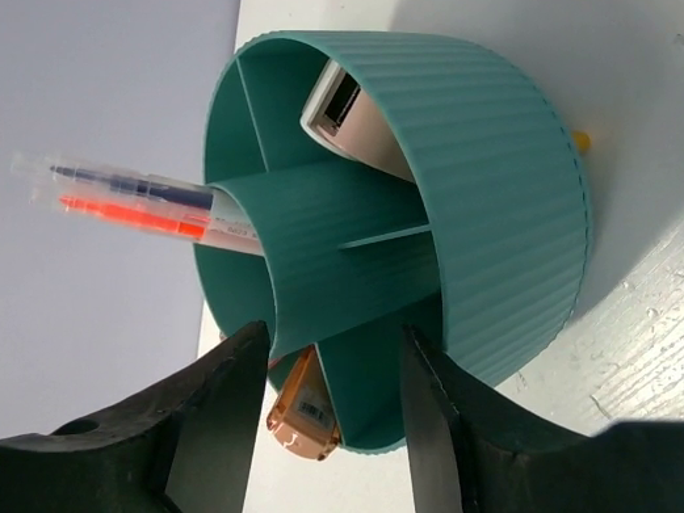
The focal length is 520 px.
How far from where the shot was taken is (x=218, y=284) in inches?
7.91

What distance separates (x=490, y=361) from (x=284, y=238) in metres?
0.071

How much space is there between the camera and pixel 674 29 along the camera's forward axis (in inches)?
6.08

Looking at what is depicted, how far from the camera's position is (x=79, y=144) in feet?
1.188

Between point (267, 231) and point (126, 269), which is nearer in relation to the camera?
point (267, 231)

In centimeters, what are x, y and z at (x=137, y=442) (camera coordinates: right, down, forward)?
(-2.7, 2.4, 6.7)

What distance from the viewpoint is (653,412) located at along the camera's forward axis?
187 millimetres

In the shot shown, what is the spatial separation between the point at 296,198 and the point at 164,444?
100mm

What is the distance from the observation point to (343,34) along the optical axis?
0.155 m

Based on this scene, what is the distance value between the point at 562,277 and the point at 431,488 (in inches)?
3.75

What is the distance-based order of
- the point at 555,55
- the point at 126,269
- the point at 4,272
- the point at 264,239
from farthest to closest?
the point at 126,269
the point at 4,272
the point at 555,55
the point at 264,239

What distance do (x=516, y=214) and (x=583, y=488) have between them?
0.110 metres

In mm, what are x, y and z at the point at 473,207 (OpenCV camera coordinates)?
(34, -12, 133)

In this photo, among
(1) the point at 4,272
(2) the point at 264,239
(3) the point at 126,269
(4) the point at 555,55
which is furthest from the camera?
(3) the point at 126,269

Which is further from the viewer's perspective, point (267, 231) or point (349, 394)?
point (349, 394)

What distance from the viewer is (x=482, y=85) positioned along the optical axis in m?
0.157

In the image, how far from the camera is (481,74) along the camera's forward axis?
0.162 meters

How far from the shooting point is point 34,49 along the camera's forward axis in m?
0.306

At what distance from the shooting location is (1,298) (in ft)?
1.370

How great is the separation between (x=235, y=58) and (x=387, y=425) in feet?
0.461

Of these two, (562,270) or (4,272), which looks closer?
(562,270)

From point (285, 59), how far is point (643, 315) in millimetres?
158

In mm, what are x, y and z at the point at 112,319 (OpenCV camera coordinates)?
(-226, 62, 507)
